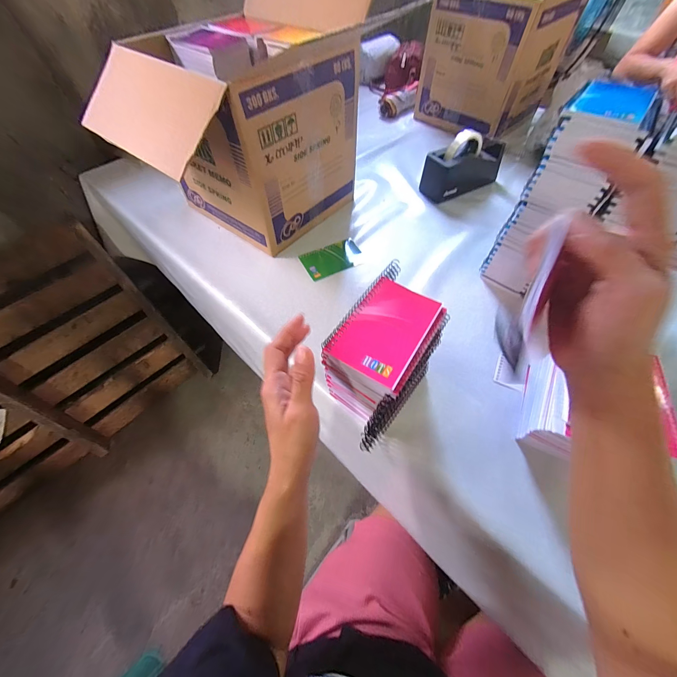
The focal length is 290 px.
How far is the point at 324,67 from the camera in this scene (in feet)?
1.539

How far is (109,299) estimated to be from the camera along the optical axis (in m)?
1.003

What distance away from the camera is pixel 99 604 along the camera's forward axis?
36.01 inches

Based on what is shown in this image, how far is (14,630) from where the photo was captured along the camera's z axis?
2.861 ft

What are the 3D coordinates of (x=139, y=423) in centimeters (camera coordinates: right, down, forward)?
(-82.0, 35.2, 120.4)

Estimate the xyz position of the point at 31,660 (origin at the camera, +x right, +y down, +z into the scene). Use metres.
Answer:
(-0.879, 0.923, 0.836)

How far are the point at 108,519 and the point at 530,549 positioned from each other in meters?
1.279

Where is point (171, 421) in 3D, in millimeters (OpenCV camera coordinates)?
(-702, 349, 1226)

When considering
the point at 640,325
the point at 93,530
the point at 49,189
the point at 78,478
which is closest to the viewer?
the point at 640,325

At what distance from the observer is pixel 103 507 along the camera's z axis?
3.389ft

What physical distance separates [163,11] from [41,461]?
147.0 centimetres

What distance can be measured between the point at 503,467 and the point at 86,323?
1.251m

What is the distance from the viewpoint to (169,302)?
123.8cm

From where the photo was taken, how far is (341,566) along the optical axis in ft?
1.544

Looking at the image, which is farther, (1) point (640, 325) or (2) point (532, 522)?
(2) point (532, 522)

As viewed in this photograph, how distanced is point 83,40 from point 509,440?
1.290 meters

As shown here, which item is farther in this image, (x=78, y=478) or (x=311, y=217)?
(x=78, y=478)

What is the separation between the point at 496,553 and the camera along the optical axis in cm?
35.5

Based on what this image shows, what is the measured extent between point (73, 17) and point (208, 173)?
2.028 ft

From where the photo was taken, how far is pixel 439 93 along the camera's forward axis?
0.848 metres

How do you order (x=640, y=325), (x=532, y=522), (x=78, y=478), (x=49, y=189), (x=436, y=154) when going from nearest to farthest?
(x=640, y=325), (x=532, y=522), (x=436, y=154), (x=49, y=189), (x=78, y=478)

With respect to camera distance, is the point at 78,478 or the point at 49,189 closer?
the point at 49,189

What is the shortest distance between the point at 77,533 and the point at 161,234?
3.502ft
